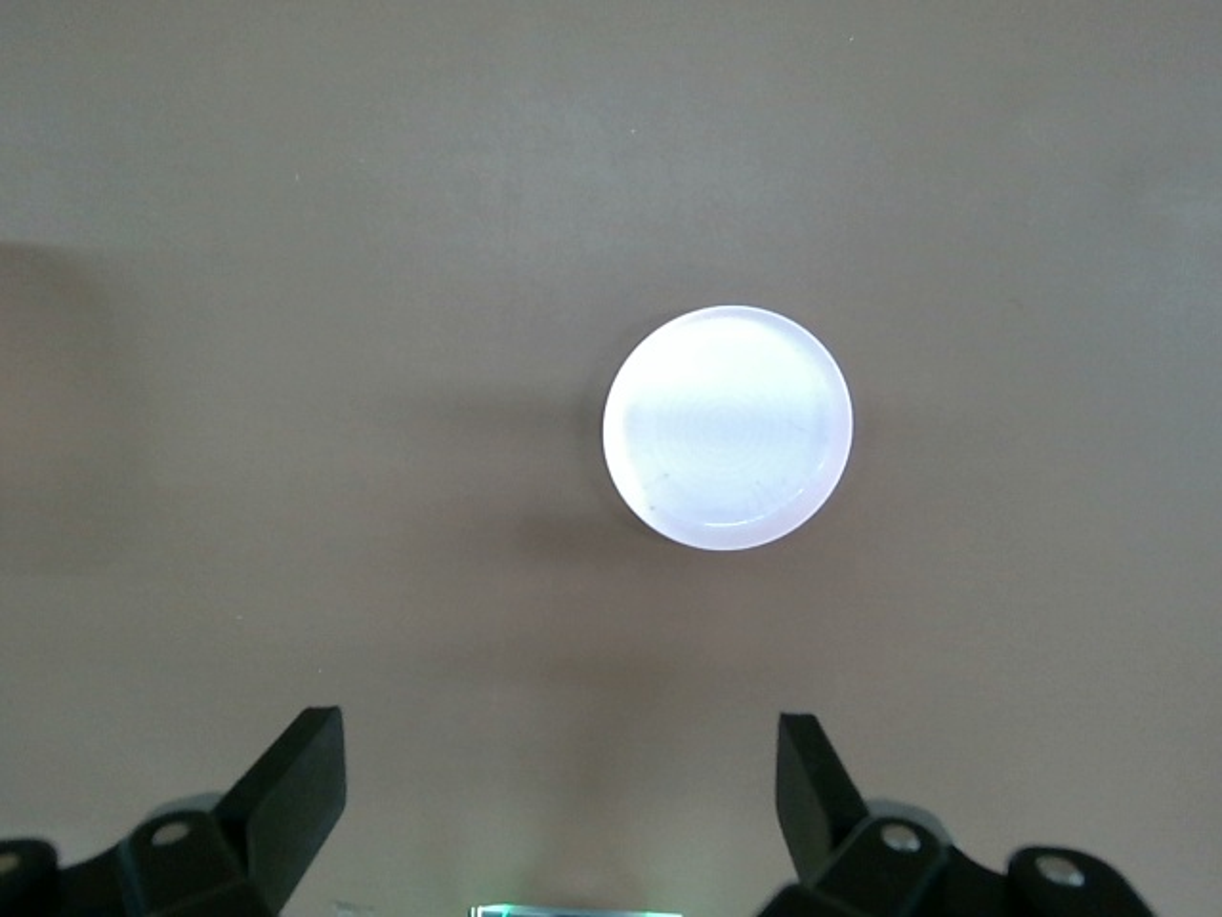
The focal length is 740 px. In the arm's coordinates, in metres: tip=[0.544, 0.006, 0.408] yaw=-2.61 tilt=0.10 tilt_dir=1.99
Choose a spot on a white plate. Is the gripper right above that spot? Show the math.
White plate: at (728, 421)
Going straight down, the gripper lands at: (601, 428)
Error right in the image ~ 0.096 m
Error up in the image ~ 0.003 m
Image right, in the arm's axes = (cos(yaw), sin(yaw)) = (cos(-2.61), sin(-2.61)) = (-0.862, -0.507)
Image up, in the arm's axes = (-sin(yaw), cos(yaw)) = (0.507, -0.862)
Move = error right * image right + error up * image up = 0.096 * (-0.862, -0.507) + 0.003 * (0.507, -0.862) = (-0.081, -0.051) m
New position = tip + move = (0.544, 0.006) + (-0.081, -0.051) = (0.463, -0.045) m
Length of the move = sqrt((-0.081)**2 + (-0.051)**2) = 0.096 m
Lined up (within 0.02 m)? 0.096 >= 0.02, so no
